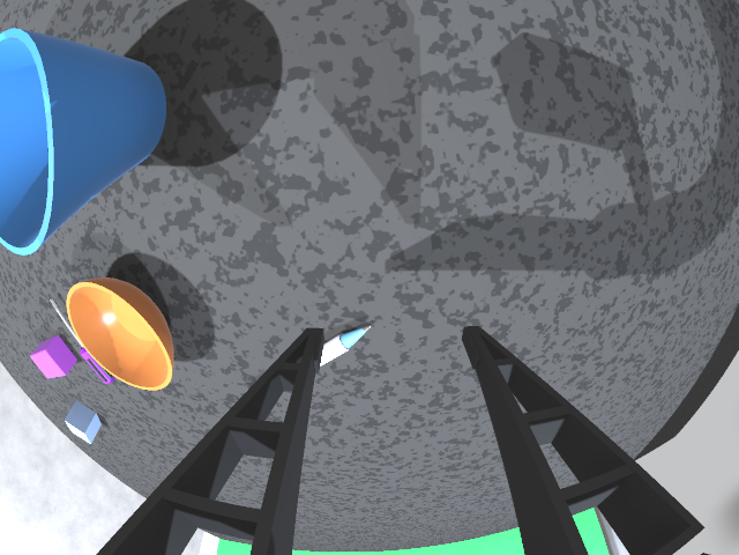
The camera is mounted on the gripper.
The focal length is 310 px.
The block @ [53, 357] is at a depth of 17.6 centimetres.
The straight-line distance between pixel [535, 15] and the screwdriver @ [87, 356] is 38.4 centimetres.
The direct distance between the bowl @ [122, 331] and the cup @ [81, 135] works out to 17.3 centimetres.
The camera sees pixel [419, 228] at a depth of 14.7 centimetres.
